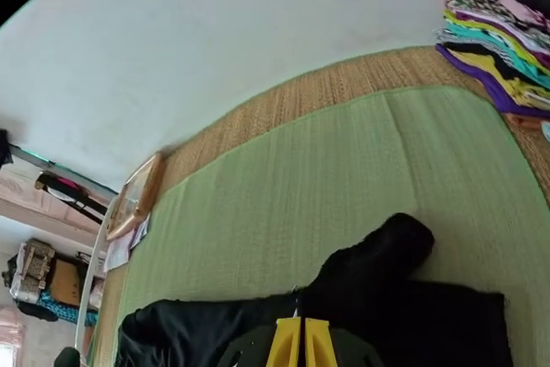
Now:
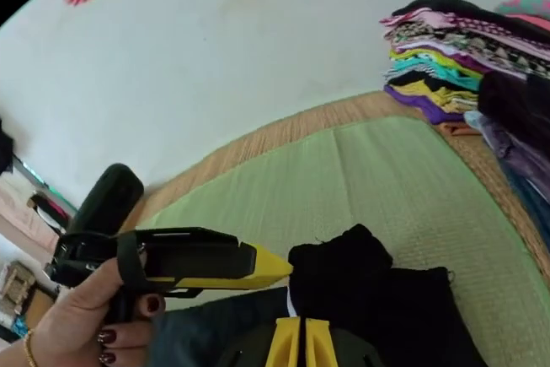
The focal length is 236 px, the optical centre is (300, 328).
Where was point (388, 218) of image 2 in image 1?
[456, 231]
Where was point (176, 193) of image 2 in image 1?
[202, 155]
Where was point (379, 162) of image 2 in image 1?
[444, 150]
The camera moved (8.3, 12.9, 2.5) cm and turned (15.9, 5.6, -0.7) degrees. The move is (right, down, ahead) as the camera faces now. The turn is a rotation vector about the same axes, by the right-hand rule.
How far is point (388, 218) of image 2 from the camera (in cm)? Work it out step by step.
Match in image 1: (456, 231)
Lens distortion: too large to triangulate
Depth by eye: about 37.2 cm
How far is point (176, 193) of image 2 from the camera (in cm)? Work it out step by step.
Match in image 1: (202, 155)
Lens distortion: too large to triangulate
Depth by eye: about 90.6 cm
